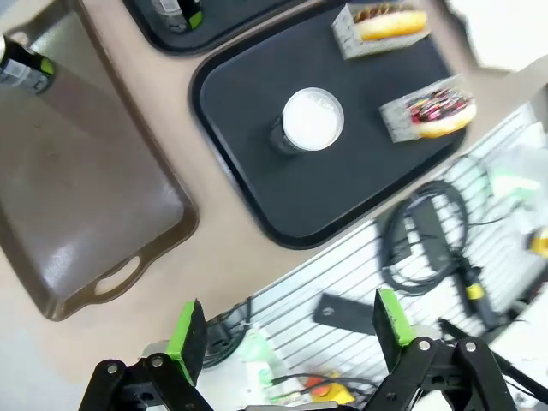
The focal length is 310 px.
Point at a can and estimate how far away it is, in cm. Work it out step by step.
Location: (309, 124)
Endpoints: (283, 109), (336, 139)
Span in pixels = sqrt((336 - 283)^2 + (139 - 109)^2) = 61 px
Real span ≈ 5.2 cm
Depth = focal length * real span / span in pixels = 310 * 5.2 / 61 = 26.4 cm
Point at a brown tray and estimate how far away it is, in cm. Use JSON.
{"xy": [94, 199], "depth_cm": 34.2}
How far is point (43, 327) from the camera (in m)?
0.359
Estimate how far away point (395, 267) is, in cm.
59.6
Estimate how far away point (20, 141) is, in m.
0.309
